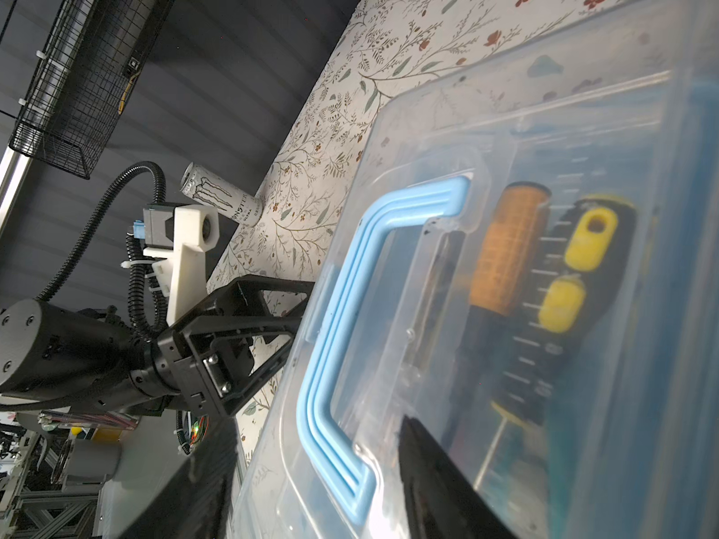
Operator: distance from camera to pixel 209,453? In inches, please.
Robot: approximately 2.9 inches
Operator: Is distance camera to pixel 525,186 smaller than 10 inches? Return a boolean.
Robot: true
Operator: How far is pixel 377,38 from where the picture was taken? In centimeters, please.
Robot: approximately 48.9 centimeters
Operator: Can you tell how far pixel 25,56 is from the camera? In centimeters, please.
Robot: approximately 39.0 centimeters
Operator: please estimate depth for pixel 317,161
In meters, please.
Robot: approximately 0.491 meters
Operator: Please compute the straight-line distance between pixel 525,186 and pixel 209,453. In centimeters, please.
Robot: approximately 13.4 centimeters
